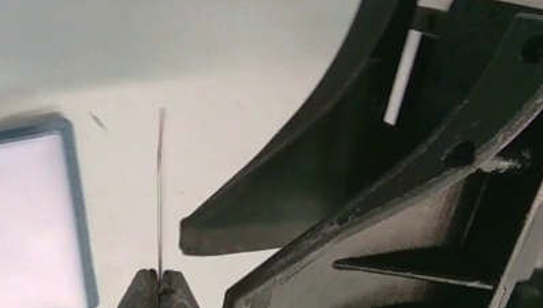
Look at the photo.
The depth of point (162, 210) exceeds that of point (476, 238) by 14.8 cm.
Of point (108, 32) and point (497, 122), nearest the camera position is point (497, 122).
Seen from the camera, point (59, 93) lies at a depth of 28.6 cm.
